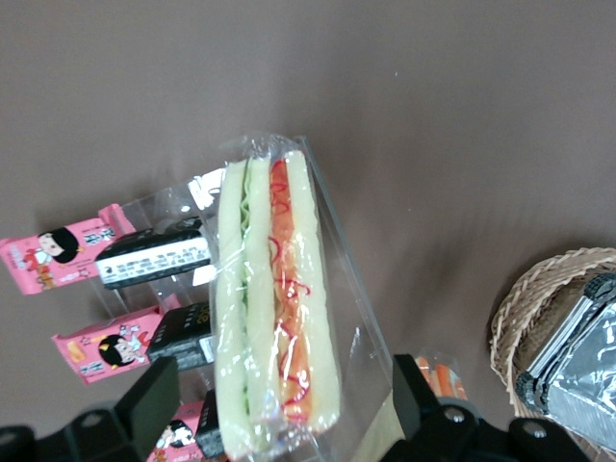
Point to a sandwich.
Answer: (276, 308)
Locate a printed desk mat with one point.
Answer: Can't see any printed desk mat
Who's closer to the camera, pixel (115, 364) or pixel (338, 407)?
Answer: Pixel (338, 407)
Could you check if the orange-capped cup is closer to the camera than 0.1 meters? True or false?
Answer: Not in the image
